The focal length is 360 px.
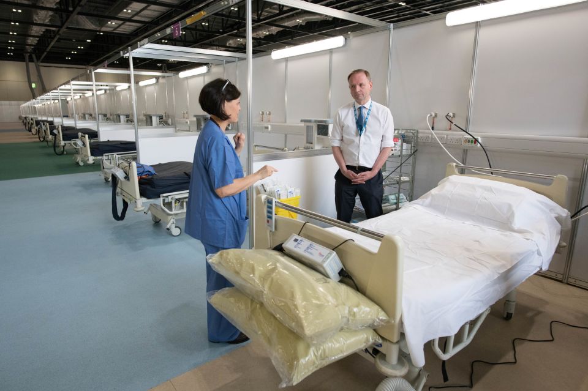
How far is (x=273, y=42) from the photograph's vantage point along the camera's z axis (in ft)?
34.7

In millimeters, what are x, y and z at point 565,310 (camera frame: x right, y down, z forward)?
(2158, 917, 2875)

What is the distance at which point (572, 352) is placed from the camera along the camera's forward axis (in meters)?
2.36

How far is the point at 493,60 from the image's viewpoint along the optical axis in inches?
139

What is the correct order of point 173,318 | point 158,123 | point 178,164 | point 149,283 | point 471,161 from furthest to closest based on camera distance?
point 158,123
point 178,164
point 471,161
point 149,283
point 173,318

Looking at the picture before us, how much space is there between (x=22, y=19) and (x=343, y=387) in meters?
12.5

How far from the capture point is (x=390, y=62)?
4.26m

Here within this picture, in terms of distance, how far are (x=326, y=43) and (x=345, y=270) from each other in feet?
11.1

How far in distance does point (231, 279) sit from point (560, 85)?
3.32 metres

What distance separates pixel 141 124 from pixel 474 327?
38.2 ft

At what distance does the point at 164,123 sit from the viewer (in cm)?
923

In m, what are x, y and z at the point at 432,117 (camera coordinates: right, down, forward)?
(1.57, -0.89, 4.10)

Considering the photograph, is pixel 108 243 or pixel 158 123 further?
pixel 158 123

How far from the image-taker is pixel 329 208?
432 cm

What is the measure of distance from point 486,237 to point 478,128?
1.77m

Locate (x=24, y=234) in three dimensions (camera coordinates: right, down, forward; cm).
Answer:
(-333, 49, 447)

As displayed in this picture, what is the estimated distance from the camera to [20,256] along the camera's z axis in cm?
382

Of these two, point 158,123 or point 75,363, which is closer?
point 75,363

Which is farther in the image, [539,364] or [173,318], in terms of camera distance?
[173,318]

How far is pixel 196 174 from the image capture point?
2.03 meters

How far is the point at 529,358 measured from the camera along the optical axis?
2.30 metres

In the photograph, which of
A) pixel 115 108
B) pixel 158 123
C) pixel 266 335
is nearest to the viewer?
pixel 266 335

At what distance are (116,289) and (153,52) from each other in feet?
12.1
